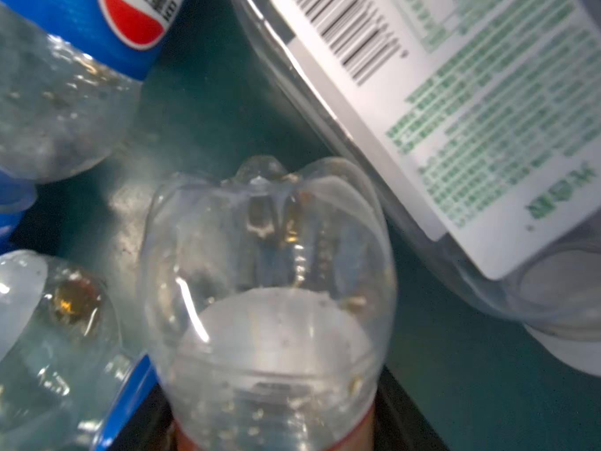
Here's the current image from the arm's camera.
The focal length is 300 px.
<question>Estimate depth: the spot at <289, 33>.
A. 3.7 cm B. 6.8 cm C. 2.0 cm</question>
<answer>B.</answer>
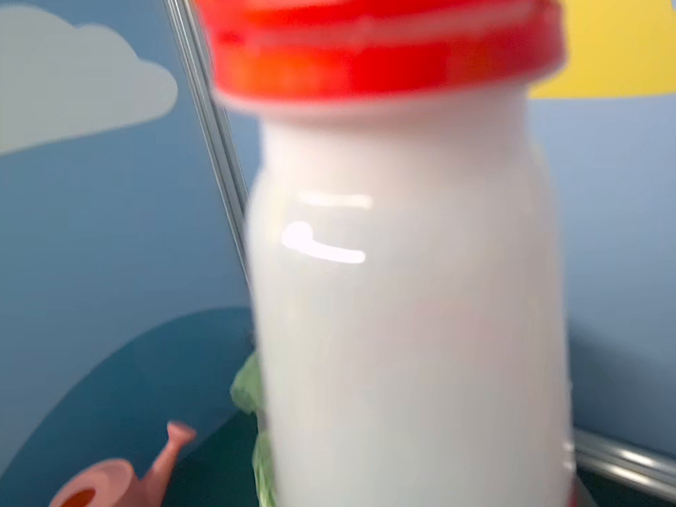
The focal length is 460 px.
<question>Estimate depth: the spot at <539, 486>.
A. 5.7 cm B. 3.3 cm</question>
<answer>A.</answer>
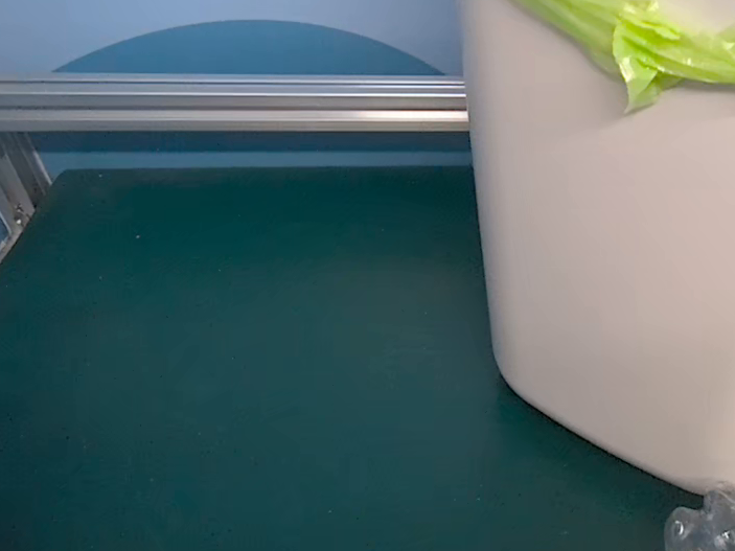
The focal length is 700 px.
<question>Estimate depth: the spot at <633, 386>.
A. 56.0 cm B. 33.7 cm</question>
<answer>B.</answer>
